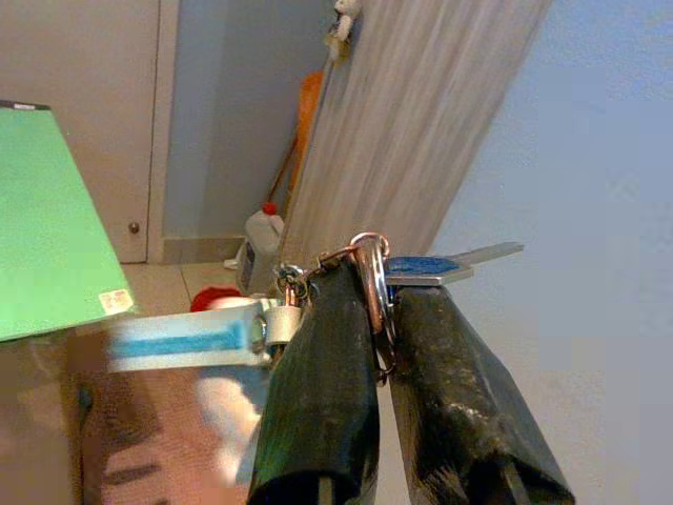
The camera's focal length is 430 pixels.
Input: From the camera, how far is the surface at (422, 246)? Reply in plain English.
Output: Depth: 63.5 cm.
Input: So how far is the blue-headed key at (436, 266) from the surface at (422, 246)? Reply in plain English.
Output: Roughly 55.6 cm in a straight line.
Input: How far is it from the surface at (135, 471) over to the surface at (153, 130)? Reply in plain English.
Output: That's roughly 76.6 cm.
